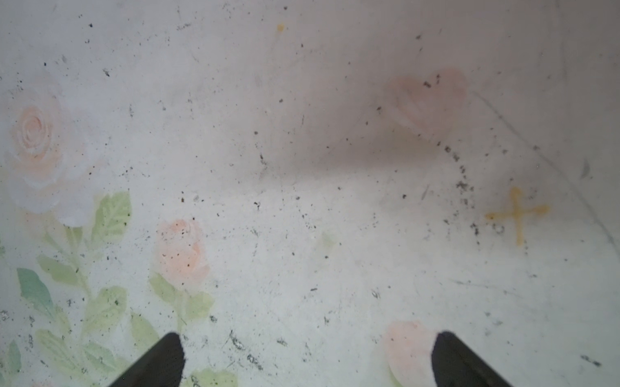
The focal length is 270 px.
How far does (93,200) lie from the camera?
0.206 metres

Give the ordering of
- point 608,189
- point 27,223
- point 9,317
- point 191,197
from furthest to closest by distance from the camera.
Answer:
point 9,317 > point 27,223 > point 191,197 > point 608,189

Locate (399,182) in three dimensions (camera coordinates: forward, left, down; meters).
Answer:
(0.146, -0.048, -0.006)

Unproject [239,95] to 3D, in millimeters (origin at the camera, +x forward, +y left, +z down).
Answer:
(163, 42, -55)

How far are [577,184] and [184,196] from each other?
0.215m

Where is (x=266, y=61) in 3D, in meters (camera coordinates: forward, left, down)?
(0.155, 0.025, -0.070)

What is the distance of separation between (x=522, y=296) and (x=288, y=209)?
128 mm

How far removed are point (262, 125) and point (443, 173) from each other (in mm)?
103

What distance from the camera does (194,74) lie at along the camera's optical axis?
169 millimetres

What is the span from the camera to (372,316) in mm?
161

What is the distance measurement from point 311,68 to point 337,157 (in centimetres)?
4.8

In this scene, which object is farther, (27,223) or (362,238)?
(27,223)

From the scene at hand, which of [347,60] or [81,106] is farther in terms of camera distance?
[81,106]

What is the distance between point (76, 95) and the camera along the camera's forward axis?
195 mm

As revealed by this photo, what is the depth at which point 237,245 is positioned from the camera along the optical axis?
7.02 inches

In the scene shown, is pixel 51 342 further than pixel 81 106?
Yes

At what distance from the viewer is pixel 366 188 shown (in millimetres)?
151

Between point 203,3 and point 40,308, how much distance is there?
27.7 cm

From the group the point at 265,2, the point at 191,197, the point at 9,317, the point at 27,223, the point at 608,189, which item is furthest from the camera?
the point at 9,317

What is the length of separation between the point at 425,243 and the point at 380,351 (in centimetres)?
6.7

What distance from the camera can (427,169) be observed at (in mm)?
141

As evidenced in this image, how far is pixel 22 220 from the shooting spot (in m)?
0.231

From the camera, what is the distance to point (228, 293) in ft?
0.608
